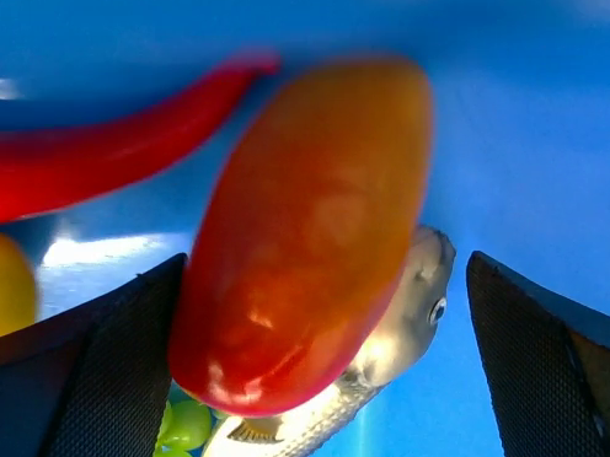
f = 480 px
Pixel x=519, y=387 has a depth from the camera of 4 in.
Pixel x=162, y=386 and pixel x=408, y=213 sit about 3 in from each other.
The depth of pixel x=162, y=386 is 5 in.
Measured from the camera, pixel x=375, y=41 is 5 in away.
The distance from the camera to pixel x=134, y=446 is 4 in.
The z-distance from the camera to pixel x=370, y=263 is 5 in.
